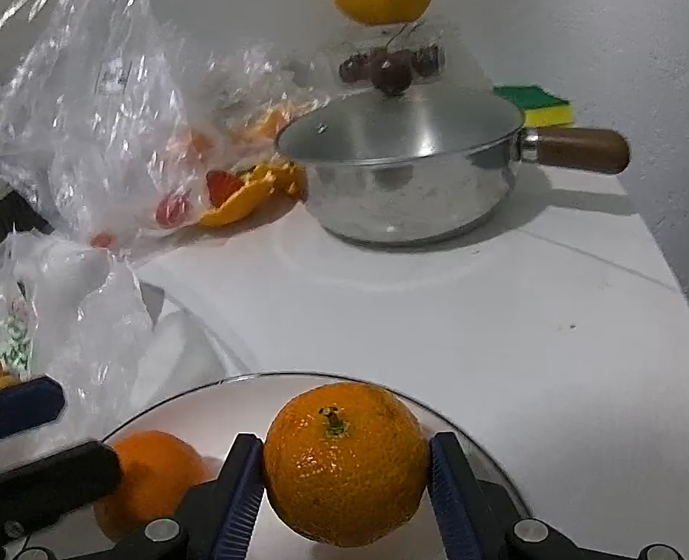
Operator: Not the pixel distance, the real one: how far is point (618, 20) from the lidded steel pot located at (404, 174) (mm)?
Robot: 411 mm
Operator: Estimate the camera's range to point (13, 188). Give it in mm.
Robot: 408 mm
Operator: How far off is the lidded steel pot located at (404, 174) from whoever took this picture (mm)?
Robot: 241 mm
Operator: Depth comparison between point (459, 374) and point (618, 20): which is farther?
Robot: point (618, 20)
